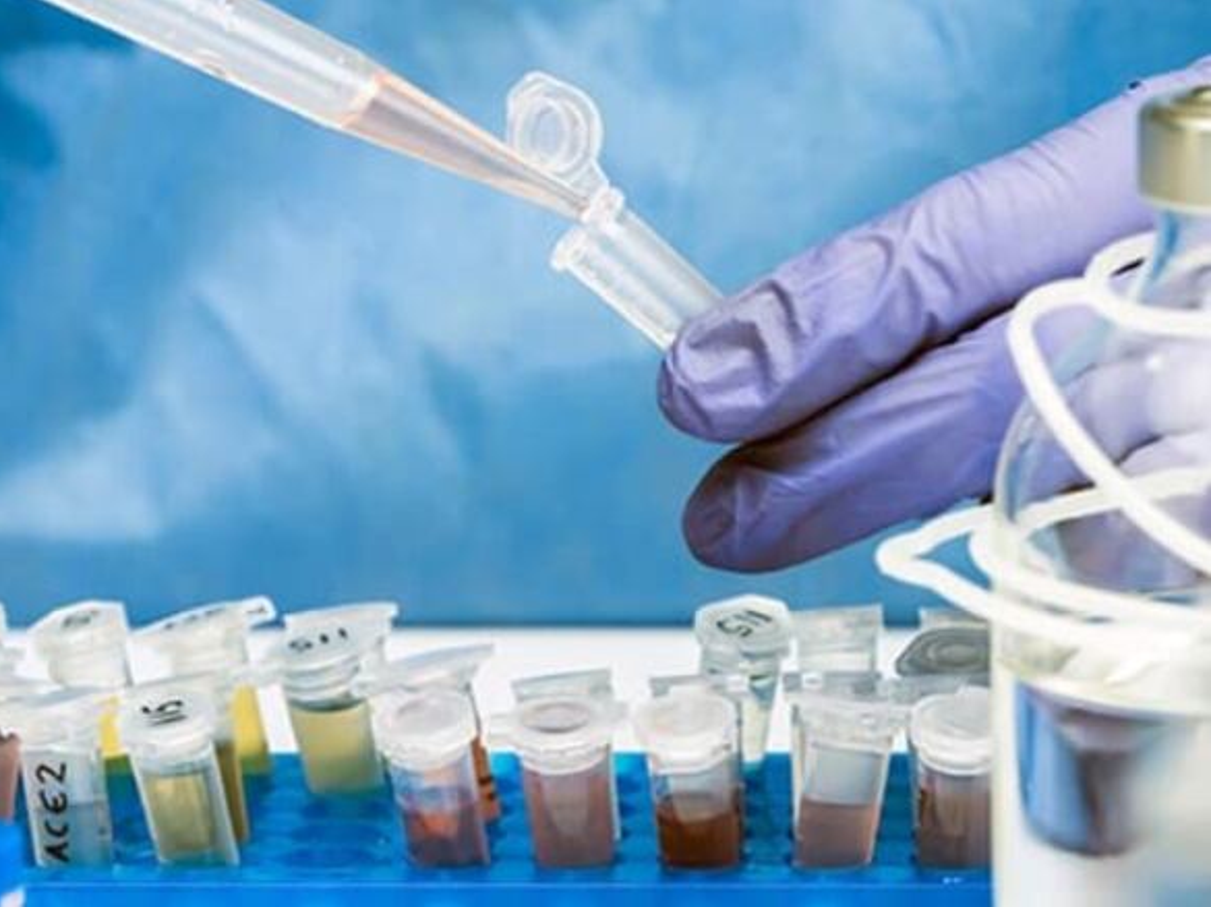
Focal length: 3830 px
Q1. What's the as-the-crow-flies distance from the clear plastic tube seen at x=433, y=777 to the tube with yellow liquid seen at x=220, y=657?
A. 14 centimeters
B. 9 centimeters
C. 21 centimeters
D. 6 centimeters
A1. D.

Q2. distance from camera to the clear plastic tube seen at x=433, y=777?
A. 7 centimeters
B. 29 centimeters
C. 59 centimeters
D. 15 centimeters
A2. C.

Q3. Camera distance of the tube with yellow liquid seen at x=220, y=657?
A. 230 centimeters
B. 121 centimeters
C. 63 centimeters
A3. C.

Q4. Looking at this photo, what's the depth of the spot at x=599, y=504?
A. 51 centimeters
B. 74 centimeters
A4. B.

Q5. Estimate how far from the lens the microcentrifuge tube seen at x=179, y=775 is.
A. 34 centimeters
B. 59 centimeters
A5. B.

